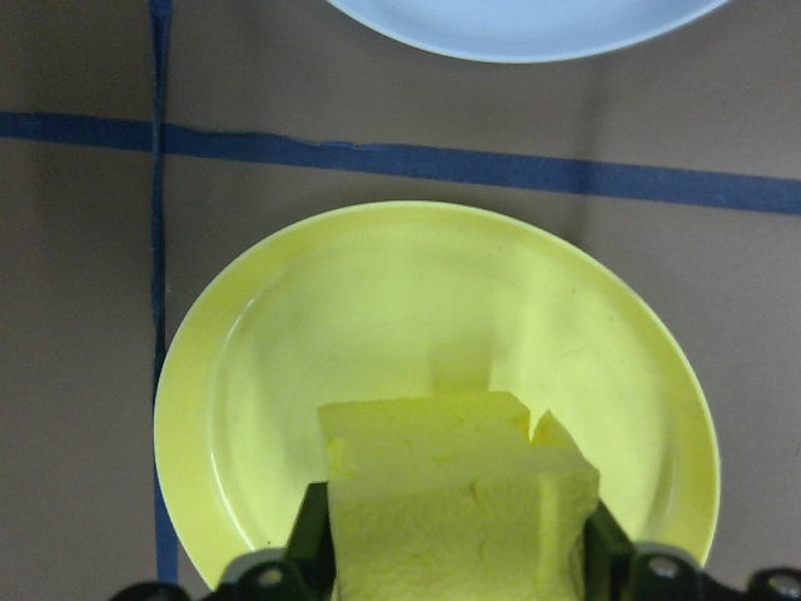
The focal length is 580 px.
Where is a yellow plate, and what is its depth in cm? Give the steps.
Position in the image: (407, 297)
Endpoints: (158, 401), (693, 373)
Apparent size = √((693 - 158)² + (401 - 373)²) = 536 px
Actual size ≈ 18.3 cm
Distance from the camera = focal length · actual size / apparent size = 580 · 18.3 / 536 = 19.8 cm
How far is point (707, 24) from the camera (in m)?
0.168
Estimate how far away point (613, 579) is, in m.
0.122
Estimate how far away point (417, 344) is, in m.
0.204
